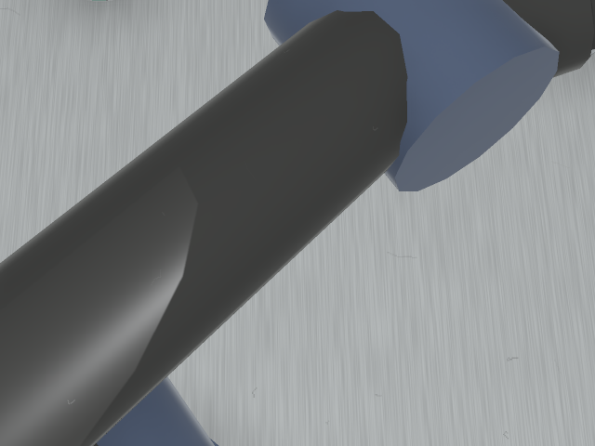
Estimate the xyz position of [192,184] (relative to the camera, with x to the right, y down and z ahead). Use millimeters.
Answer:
(-36, -13, 375)

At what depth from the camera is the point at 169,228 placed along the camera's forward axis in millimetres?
364

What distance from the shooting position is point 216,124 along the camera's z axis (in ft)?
1.295

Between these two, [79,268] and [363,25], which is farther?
[363,25]

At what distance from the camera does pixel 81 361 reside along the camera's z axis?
339mm

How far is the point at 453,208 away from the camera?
0.679 meters

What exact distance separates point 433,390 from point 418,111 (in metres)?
0.254

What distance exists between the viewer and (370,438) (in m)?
0.621

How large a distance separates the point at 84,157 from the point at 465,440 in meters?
0.293

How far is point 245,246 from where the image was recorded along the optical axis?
379mm

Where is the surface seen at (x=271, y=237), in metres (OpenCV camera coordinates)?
(-0.009, 0.005, 0.387)

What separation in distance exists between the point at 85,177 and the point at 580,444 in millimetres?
339

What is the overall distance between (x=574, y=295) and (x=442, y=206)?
9.6 cm

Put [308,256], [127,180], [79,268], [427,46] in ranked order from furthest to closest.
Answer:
[308,256]
[427,46]
[127,180]
[79,268]

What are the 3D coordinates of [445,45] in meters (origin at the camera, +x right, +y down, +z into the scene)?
(0.058, -0.069, 0.422)

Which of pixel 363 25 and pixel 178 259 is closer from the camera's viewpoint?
pixel 178 259

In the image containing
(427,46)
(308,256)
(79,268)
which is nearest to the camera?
(79,268)

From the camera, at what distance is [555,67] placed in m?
0.462

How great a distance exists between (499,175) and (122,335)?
0.392m

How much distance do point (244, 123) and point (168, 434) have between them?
0.394ft

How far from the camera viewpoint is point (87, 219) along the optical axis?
0.366m

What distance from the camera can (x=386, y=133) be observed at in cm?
42.1

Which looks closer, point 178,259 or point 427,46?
point 178,259
